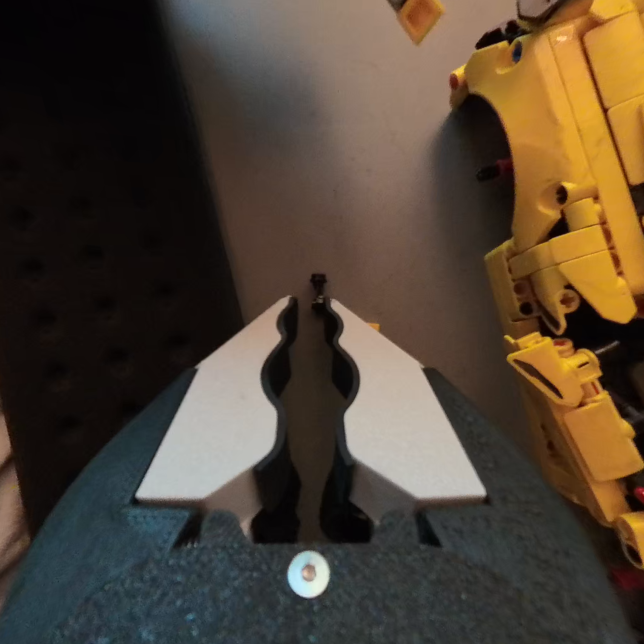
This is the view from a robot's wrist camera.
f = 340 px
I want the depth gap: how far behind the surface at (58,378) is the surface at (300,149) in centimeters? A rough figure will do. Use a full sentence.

The front-to-back separation from the surface at (58,378) back to the surface at (300,149) is 3 cm.

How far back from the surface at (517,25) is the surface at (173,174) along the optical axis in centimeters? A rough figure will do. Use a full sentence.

From the viewpoint, the surface at (173,174) is farther than the surface at (517,25) by approximately 3 cm.

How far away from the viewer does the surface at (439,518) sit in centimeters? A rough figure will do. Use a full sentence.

Along the camera's viewing axis, the surface at (439,518) is 6 cm out.

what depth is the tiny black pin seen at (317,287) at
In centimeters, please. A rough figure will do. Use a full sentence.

Relative to the camera, the tiny black pin seen at (317,287) sits at a depth of 15 cm.

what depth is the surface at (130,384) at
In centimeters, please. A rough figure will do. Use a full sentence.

The camera's distance to the surface at (130,384) comes out to 13 cm.

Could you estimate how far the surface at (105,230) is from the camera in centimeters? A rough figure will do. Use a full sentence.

The surface at (105,230) sits 14 cm from the camera.

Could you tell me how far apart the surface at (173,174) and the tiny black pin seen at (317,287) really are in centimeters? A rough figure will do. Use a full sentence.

The surface at (173,174) and the tiny black pin seen at (317,287) are 8 cm apart.

